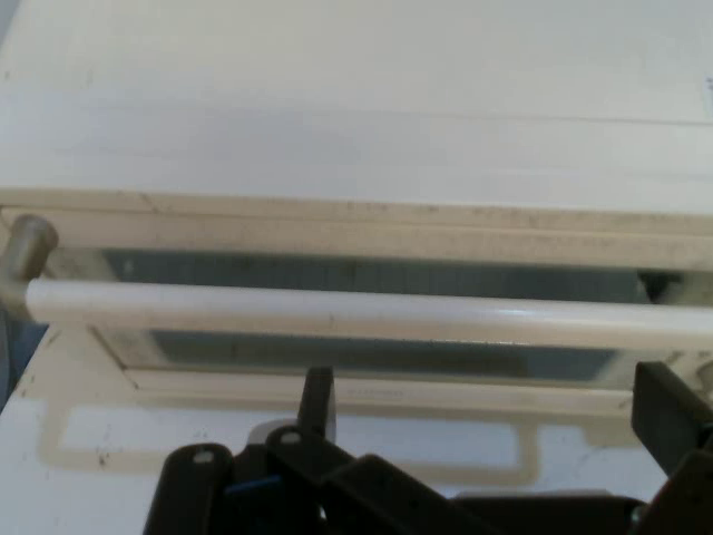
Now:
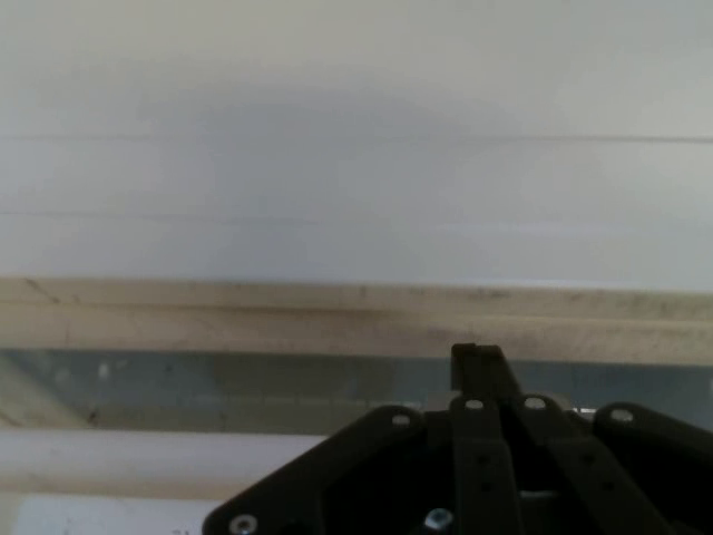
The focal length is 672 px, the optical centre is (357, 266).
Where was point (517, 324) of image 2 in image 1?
[444, 232]
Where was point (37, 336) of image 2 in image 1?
[136, 237]
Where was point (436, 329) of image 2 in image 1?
[394, 234]
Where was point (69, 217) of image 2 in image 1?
[165, 158]
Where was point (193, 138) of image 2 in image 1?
[241, 111]
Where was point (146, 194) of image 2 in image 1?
[213, 145]
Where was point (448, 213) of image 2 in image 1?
[402, 160]
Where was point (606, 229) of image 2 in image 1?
[498, 171]
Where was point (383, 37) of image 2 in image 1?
[364, 48]
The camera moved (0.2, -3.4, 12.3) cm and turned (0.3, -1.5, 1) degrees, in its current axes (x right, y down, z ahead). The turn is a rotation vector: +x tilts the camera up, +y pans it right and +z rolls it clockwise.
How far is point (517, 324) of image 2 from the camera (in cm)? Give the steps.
In image 1: (444, 232)
Lens distortion: small
Without the rotation = (444, 232) rotated by (-0.3, 1.5, -1) degrees = (461, 234)
Disparity in y = 234 − 324 = -90 px
Pixels from centre = 234 − 266 = -32 px
Depth = (focal length × move down − pixels from centre × move ahead) / disparity = (672 × (-3.4) − (-32) × 12.3) / (-90) = (-2284.8 − (-393.6)) / (-90) = -1891.2 / (-90) = 21.0 cm
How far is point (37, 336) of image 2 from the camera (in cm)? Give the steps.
In image 1: (136, 237)
Lens distortion: small
Without the rotation = (136, 237) rotated by (-0.3, 1.5, -1) degrees = (155, 244)
Disparity in x = 155 − 37 = 118 px
Pixels from centre = 155 − 357 = -202 px
Depth = (focal length × move right − pixels from centre × move ahead) / disparity = (672 × 0.2 − (-202) × 12.3) / 118 = (134.4 − (-2484.6)) / 118 = 2619 / 118 = 22.2 cm
